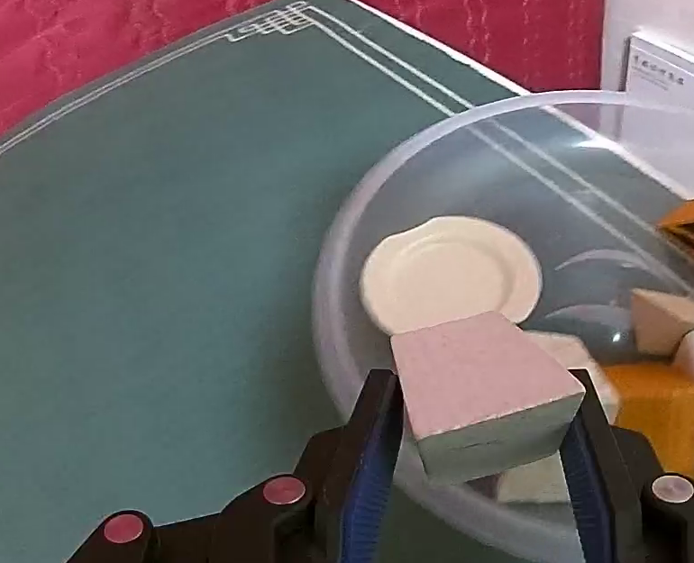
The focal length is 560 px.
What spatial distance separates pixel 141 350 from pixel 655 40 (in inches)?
34.18

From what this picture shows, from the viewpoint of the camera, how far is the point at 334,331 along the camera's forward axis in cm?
18.8

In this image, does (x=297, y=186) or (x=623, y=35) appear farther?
(x=623, y=35)

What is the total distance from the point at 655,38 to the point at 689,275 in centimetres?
74.3

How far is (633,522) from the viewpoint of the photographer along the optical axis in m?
0.07

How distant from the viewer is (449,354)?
0.12 meters

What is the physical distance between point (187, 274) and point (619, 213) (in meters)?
0.21

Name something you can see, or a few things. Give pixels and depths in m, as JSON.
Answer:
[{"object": "pale pink block", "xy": [479, 398], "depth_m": 0.098}, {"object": "small cream plate", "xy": [448, 282], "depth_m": 0.205}, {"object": "orange block", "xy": [661, 415], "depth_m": 0.146}, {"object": "beige wedge", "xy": [664, 326], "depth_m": 0.171}]

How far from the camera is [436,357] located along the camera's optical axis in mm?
118

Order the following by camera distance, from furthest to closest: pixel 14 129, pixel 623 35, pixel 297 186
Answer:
pixel 623 35
pixel 14 129
pixel 297 186

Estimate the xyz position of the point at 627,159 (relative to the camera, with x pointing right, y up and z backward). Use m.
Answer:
(0.146, 0.064, -0.260)

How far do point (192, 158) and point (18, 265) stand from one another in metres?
0.14

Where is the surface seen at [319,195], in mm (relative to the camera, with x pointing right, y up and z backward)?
(-15, 45, -293)

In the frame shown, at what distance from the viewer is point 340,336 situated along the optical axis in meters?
0.19

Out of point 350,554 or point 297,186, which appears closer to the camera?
point 350,554

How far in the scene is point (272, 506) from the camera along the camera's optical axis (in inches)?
3.11

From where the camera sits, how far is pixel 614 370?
0.17 m

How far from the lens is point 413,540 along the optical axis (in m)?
0.17
